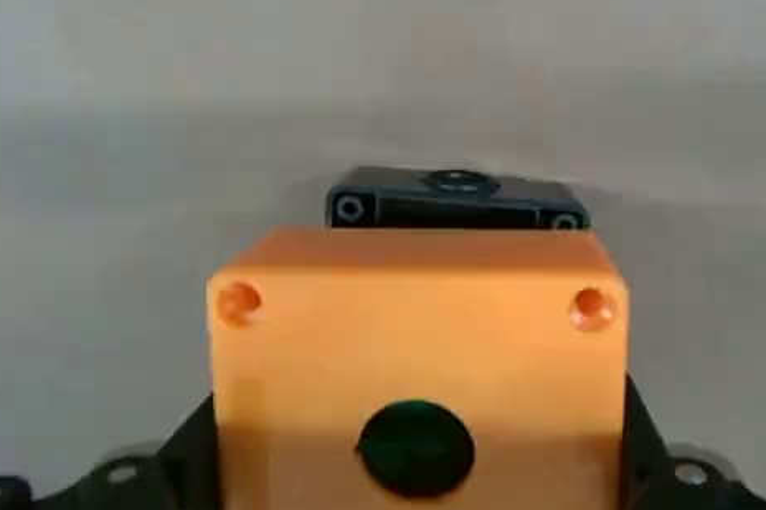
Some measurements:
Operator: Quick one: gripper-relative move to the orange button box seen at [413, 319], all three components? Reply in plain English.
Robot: Approximately 0 mm left, 31 mm up and 39 mm back.
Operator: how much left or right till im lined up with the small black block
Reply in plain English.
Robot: Estimate: 5 mm right.
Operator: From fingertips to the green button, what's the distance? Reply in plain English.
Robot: 39 mm in a straight line.
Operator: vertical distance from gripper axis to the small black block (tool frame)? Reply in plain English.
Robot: Approximately 43 mm up.
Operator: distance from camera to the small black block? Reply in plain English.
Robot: Its depth is about 167 mm.
